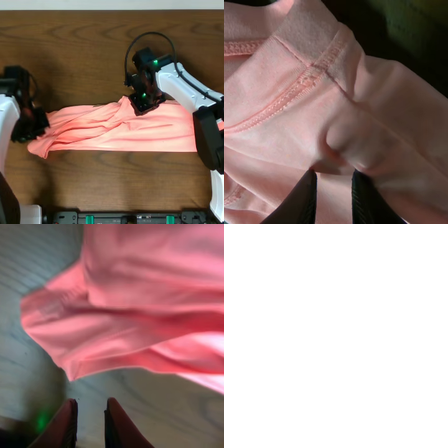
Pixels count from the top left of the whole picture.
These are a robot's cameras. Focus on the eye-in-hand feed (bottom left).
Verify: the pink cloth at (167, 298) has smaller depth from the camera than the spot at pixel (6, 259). No.
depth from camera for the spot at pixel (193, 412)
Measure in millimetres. Approx. 257 millimetres.
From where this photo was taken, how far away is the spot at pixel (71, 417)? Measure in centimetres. Approx. 7.8 centimetres.
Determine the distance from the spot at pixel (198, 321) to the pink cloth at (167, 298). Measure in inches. Approx. 1.4 inches.
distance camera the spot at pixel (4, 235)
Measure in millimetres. Approx. 136 millimetres.
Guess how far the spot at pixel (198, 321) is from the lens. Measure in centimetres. Approx. 18.4 centimetres.
